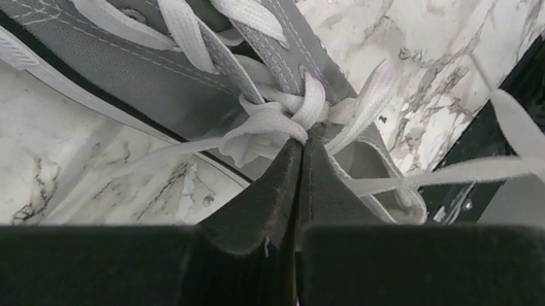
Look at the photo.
end effector approach offset of the shoe at (91, 61) (centimeters): 1.6
the shoe at (91, 61) left-right relation to gripper: left
